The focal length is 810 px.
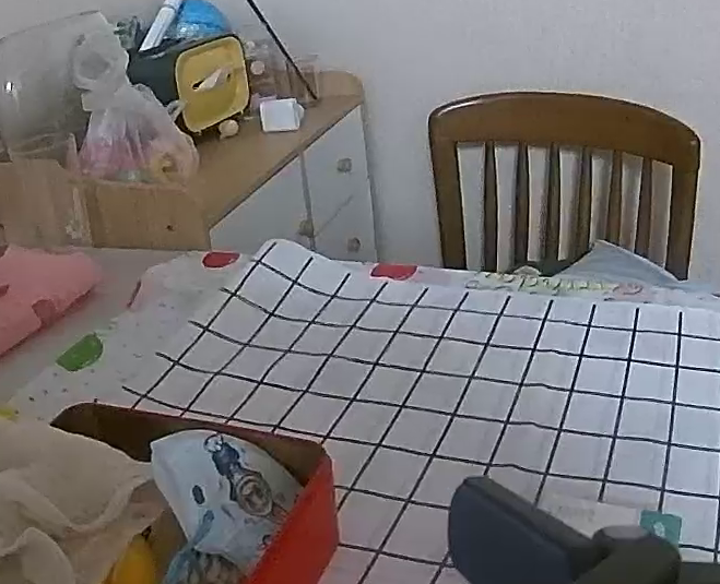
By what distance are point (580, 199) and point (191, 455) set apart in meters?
1.009

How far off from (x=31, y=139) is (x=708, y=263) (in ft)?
3.617

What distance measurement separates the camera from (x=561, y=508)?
442mm

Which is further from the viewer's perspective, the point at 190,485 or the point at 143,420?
the point at 143,420

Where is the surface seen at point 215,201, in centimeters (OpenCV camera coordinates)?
(-16.8, -10.7, 93.8)

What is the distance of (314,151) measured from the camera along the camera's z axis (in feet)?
3.892

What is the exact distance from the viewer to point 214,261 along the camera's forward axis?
2.771 feet

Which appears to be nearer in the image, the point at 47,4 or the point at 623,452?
the point at 623,452

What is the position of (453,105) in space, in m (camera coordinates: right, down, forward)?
(0.158, -0.298, 1.287)

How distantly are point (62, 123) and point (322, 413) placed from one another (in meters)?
0.561

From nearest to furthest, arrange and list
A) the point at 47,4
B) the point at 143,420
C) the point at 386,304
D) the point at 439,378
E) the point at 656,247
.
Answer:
the point at 143,420 < the point at 439,378 < the point at 386,304 < the point at 47,4 < the point at 656,247

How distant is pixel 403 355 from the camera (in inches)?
25.24

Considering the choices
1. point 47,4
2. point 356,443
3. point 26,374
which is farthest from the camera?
point 47,4

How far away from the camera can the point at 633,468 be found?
0.495 metres

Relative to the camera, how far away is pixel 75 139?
0.937m

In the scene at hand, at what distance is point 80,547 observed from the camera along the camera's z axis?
366 millimetres

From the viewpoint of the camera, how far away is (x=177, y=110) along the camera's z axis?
3.639 ft

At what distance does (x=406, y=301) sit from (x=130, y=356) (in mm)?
246

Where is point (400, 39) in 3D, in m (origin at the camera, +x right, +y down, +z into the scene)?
(0.079, -0.425, 1.337)

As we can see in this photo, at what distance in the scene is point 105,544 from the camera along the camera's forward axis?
0.371 m

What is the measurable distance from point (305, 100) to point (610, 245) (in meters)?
0.549

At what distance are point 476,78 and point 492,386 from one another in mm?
856
